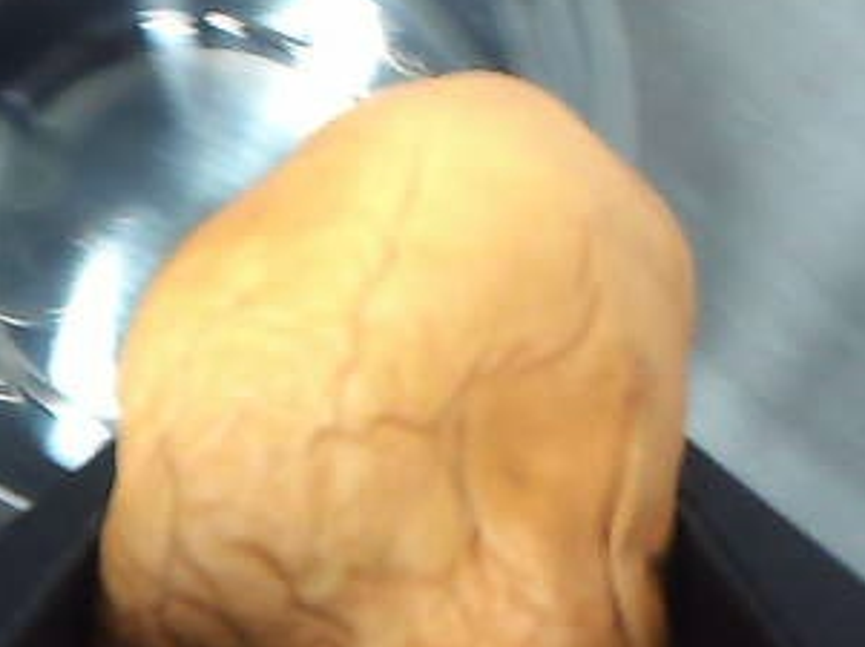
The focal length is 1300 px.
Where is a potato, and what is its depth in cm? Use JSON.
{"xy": [403, 458], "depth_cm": 8.6}
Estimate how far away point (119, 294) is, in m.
0.40
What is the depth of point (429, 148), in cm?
10.0
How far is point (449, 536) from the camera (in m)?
0.09
